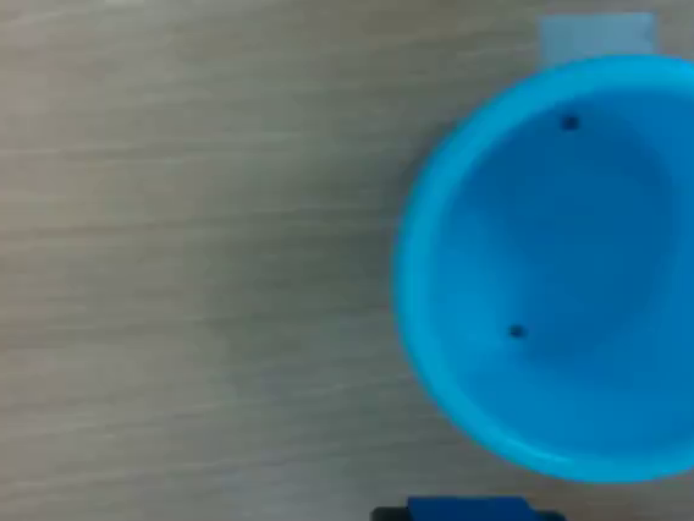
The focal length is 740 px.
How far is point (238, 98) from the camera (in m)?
0.234
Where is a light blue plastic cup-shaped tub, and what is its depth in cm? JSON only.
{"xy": [552, 280], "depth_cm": 24.0}
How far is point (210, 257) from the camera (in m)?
0.248
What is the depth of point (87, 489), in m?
0.274
